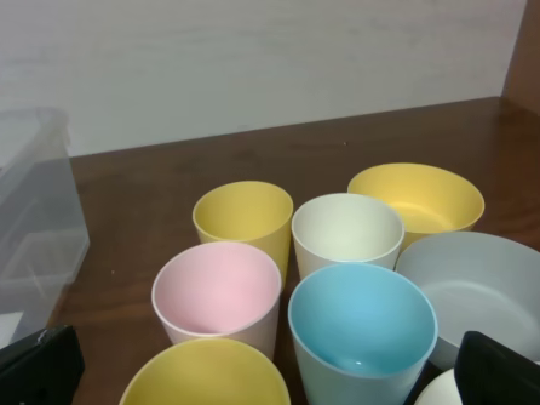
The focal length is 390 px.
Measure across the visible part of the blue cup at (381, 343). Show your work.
Actual size ≈ 7.1 cm
Opposite edges: (297, 362), (436, 332)
Size in the image = √((436 − 297)² + (362 − 332)²) = 142 px
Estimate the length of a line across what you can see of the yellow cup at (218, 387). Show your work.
Actual size ≈ 7.2 cm
Opposite edges: (127, 387), (286, 387)
Size in the image = 286 − 127 = 159 px
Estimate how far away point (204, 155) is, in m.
0.56
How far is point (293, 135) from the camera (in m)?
0.60
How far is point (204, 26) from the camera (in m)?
0.53
